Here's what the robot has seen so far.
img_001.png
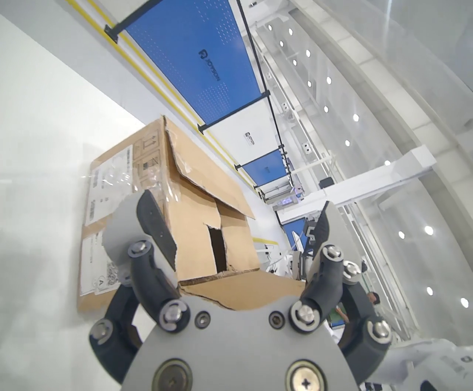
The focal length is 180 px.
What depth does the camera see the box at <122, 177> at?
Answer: 242 mm.
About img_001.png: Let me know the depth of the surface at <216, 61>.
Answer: 1903 mm.
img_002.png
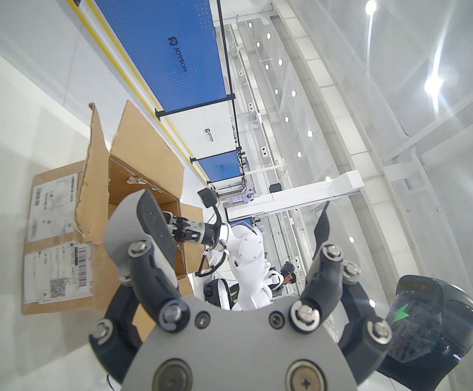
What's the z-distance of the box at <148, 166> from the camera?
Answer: 404 mm.
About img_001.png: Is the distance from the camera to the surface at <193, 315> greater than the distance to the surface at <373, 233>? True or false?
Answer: False.
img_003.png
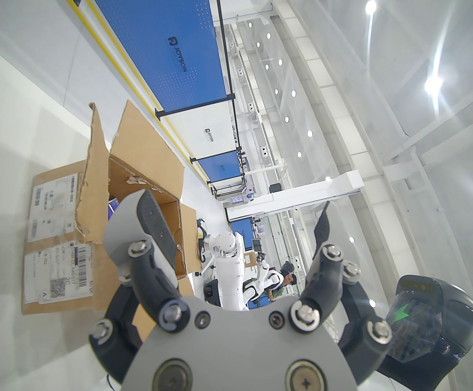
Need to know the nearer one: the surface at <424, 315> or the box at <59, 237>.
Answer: The box at <59, 237>.
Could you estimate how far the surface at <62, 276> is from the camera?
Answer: 238 mm.
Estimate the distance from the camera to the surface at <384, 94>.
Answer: 5007 mm.
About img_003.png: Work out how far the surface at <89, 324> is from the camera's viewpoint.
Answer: 338 mm.
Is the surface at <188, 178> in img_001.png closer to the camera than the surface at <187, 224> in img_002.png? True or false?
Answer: True.
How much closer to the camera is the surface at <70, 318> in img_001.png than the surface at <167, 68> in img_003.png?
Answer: 1727 mm.
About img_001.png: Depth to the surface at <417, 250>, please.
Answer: 4552 mm.
